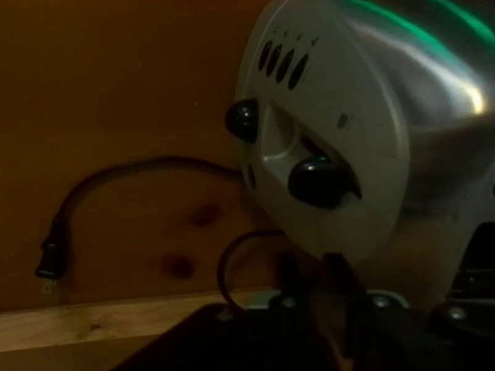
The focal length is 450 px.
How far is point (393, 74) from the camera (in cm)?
17.0
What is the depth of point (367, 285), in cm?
19.8
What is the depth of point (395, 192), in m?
0.17
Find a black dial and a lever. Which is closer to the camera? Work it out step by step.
Black dial: pixel (243, 121), depth ~ 24.8 cm
Lever: pixel (319, 182), depth ~ 17.9 cm
Compare the depths: 17.9 < 24.8
Closer to the camera: lever
